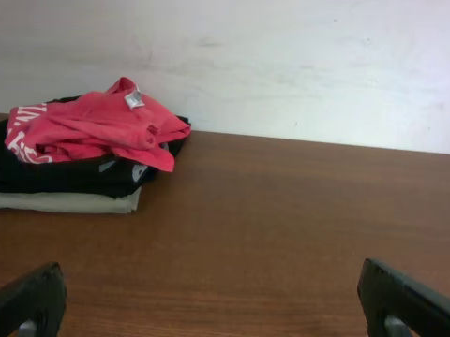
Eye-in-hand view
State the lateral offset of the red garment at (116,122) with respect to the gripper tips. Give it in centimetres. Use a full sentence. Measured sideways from the fingers, the position of the red garment at (116,122) is 13.5 centimetres left.
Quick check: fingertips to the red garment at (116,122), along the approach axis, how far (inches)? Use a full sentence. Along where the gripper points, the separation between its tips and the red garment at (116,122) is 13.1 inches.
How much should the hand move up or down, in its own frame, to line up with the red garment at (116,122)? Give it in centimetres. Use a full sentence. The gripper's vertical error to the red garment at (116,122), expressed in its own frame, is 5.3 centimetres down.
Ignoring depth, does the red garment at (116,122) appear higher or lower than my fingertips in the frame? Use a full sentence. The red garment at (116,122) is higher in the frame.
